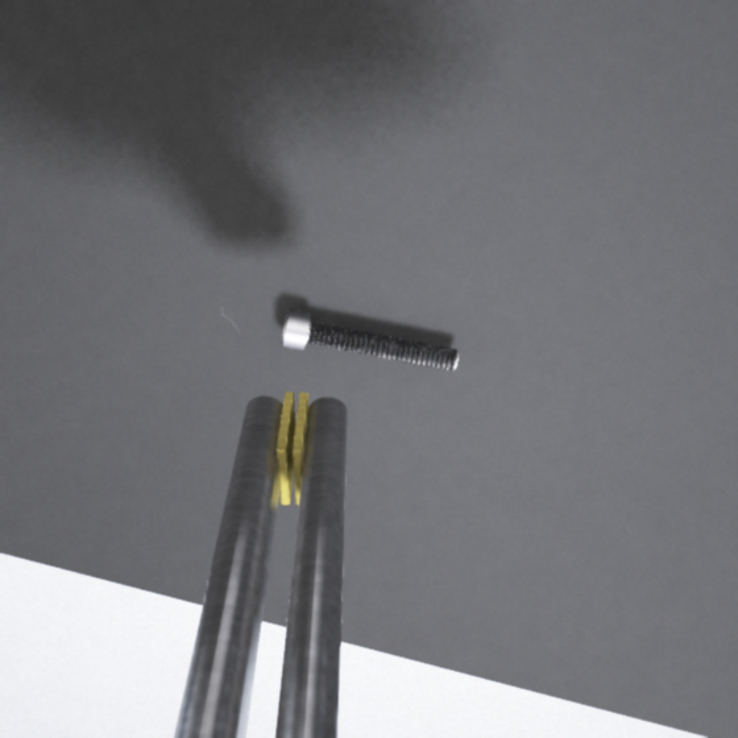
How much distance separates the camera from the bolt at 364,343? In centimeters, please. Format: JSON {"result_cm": 15.1}
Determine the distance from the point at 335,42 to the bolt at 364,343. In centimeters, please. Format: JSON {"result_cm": 6.4}
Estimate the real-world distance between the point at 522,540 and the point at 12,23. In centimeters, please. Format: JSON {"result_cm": 18.9}
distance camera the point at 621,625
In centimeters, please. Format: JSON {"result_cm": 23.4}
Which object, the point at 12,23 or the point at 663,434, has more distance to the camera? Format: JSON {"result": "point at 663,434"}
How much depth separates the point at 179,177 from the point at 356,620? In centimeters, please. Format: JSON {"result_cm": 9.7}
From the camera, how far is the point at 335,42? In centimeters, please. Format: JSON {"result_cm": 11.8}
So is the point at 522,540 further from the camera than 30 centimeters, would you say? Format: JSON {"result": false}
